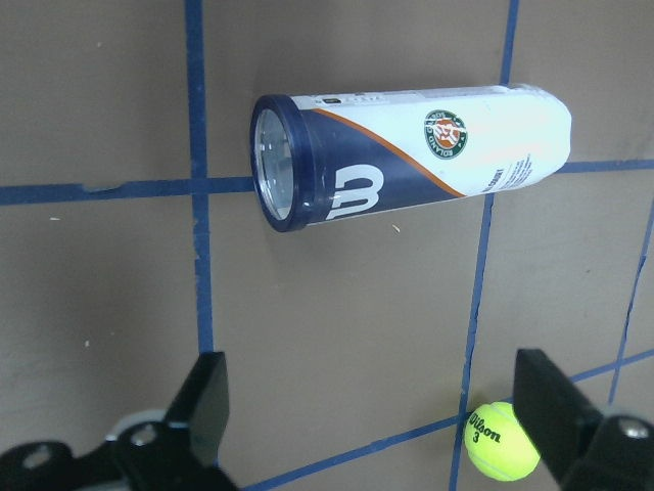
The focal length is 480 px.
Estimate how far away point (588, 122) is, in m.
0.436
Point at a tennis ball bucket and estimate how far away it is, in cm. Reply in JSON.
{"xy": [334, 155], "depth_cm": 24.9}
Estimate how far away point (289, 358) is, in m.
0.360
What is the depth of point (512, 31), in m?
0.371
